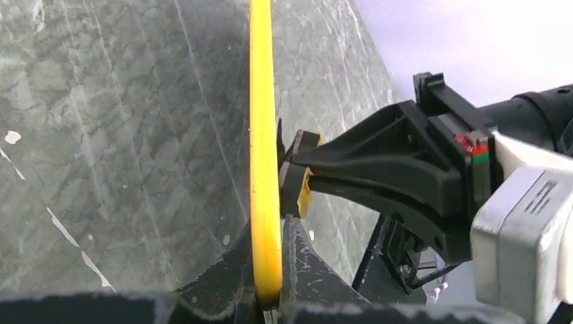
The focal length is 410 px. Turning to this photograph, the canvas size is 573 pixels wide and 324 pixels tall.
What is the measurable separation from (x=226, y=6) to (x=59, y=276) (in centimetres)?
27.4

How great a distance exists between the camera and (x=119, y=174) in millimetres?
237

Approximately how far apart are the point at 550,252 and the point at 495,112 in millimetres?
102

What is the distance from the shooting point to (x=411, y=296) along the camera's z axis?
491 mm

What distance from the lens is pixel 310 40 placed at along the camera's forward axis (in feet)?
1.624

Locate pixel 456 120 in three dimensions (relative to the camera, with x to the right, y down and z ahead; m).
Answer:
(0.085, -0.021, 0.201)

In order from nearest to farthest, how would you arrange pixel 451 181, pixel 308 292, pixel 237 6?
pixel 308 292 < pixel 451 181 < pixel 237 6

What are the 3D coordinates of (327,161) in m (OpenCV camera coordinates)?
(0.025, 0.000, 0.247)

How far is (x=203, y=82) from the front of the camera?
0.320m

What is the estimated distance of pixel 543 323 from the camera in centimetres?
13.0

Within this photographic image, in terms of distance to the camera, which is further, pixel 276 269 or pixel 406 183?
pixel 406 183

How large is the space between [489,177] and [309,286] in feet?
0.418

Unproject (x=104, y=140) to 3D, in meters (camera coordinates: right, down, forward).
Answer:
(-0.105, -0.012, 0.236)

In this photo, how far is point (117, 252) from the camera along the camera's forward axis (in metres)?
0.221

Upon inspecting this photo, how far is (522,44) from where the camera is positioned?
640 mm

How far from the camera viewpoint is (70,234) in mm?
205

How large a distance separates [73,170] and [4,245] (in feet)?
0.163

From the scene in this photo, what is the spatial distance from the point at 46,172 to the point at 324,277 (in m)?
0.175

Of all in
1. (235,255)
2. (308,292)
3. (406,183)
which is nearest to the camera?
(308,292)

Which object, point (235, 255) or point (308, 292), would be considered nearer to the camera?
point (308, 292)

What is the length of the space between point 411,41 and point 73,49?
1.953 feet

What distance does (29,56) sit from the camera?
0.715 feet

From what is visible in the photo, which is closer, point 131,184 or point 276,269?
point 276,269
